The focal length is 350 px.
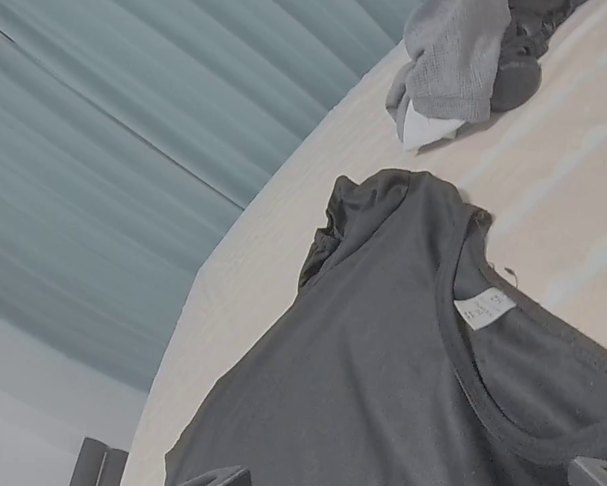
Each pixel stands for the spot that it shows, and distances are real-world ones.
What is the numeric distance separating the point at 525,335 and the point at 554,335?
1.6 centimetres

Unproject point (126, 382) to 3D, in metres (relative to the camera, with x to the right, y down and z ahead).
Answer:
(-1.367, 0.973, 2.458)

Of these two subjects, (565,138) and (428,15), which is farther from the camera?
(428,15)

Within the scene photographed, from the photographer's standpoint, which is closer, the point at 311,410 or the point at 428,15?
the point at 311,410

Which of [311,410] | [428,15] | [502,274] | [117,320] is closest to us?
[502,274]

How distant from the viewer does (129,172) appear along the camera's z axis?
1717 mm

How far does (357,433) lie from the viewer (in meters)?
0.208

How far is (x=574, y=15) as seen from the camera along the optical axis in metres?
0.299

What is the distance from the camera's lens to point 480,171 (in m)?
0.270

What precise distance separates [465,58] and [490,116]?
6.6 centimetres

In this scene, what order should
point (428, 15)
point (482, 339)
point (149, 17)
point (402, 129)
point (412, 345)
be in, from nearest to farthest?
point (482, 339), point (412, 345), point (428, 15), point (402, 129), point (149, 17)

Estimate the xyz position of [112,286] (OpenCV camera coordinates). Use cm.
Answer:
(-115.4, 22.7, 205.9)

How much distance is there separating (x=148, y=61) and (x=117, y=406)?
2.111 meters

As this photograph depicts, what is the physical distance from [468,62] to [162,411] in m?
0.938

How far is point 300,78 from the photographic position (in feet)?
4.776

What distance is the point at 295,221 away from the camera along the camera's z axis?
2.255 feet

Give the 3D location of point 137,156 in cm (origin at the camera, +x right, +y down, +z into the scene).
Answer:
(-80.0, -41.5, 167.6)

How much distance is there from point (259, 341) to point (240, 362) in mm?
53

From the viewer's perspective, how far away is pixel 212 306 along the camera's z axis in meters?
0.927

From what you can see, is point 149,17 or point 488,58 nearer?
point 488,58

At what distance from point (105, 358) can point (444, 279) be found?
8.914 feet

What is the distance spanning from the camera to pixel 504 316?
0.161 metres

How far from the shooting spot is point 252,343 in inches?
19.74
